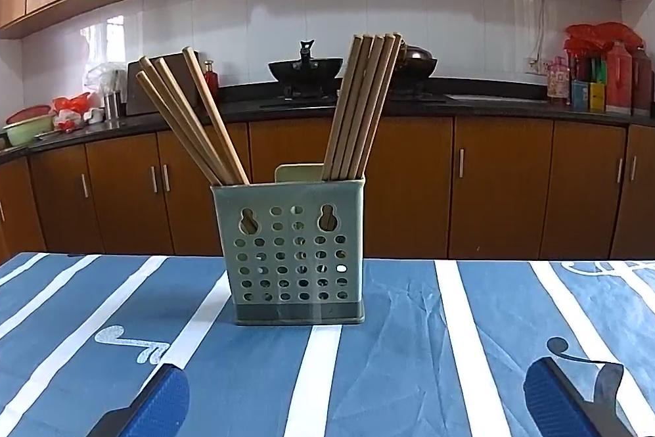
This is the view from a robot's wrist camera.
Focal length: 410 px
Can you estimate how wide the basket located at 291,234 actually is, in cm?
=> My estimate is 12.8 centimetres.
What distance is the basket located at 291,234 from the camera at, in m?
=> Approximately 0.354 metres.
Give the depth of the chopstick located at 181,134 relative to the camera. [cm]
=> 29.4 centimetres.
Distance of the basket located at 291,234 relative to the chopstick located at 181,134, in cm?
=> Approximately 12.9 centimetres.
